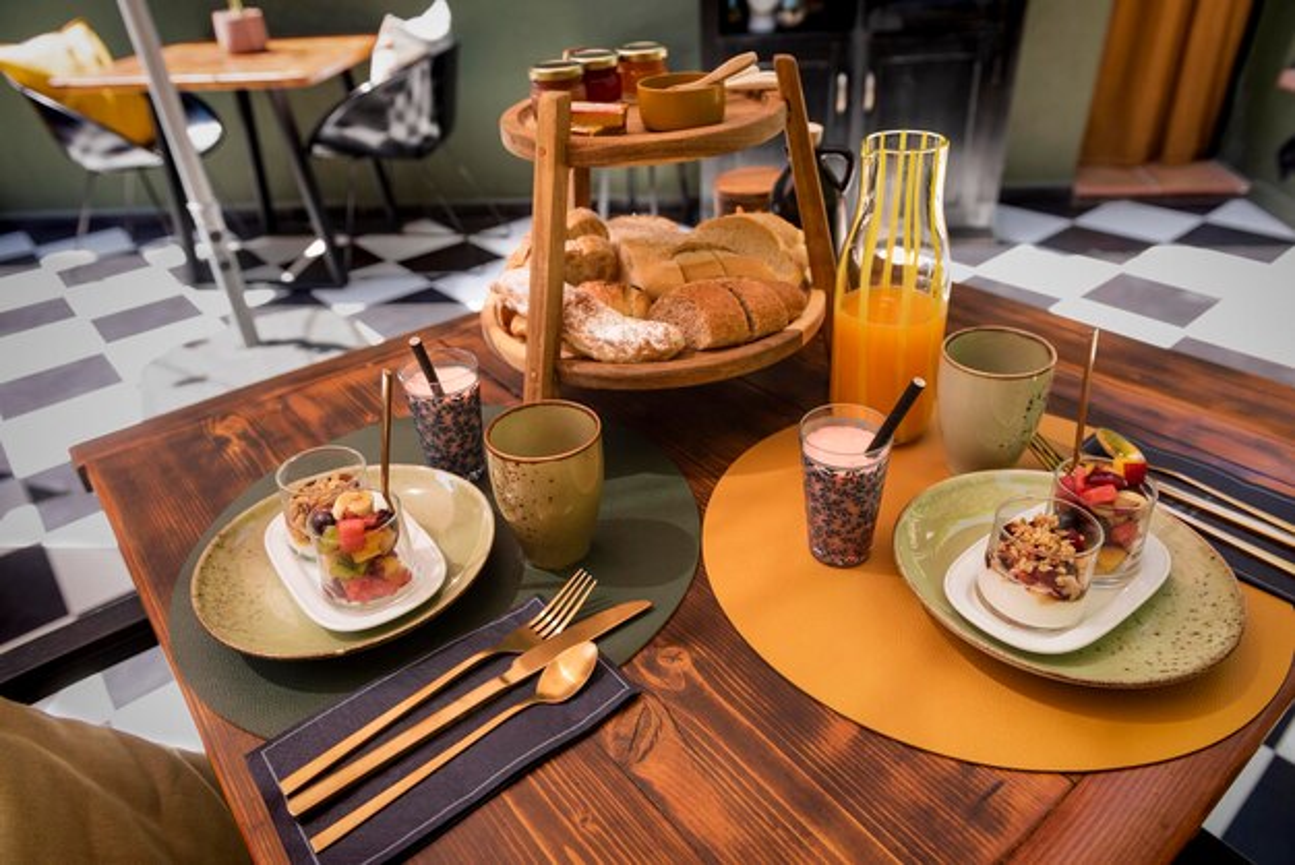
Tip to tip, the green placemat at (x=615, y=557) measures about 37 cm.
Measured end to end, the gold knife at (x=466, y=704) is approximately 25 cm.
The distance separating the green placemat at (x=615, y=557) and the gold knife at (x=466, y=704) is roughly 17 cm.
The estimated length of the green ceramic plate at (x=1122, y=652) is 22 cm.
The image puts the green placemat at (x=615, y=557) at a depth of 81 cm.
